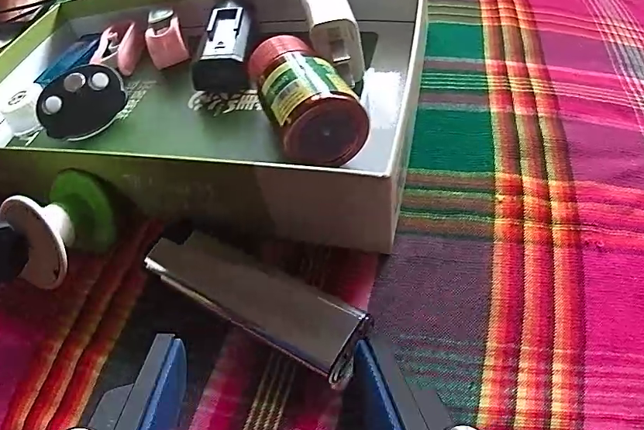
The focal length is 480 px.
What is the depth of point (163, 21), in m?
0.24
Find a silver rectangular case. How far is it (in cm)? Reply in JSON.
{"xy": [261, 309], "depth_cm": 13.3}
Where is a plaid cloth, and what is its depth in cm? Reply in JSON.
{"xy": [618, 251], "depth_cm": 12.5}
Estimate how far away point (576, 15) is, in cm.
21.0
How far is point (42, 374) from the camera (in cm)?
14.7
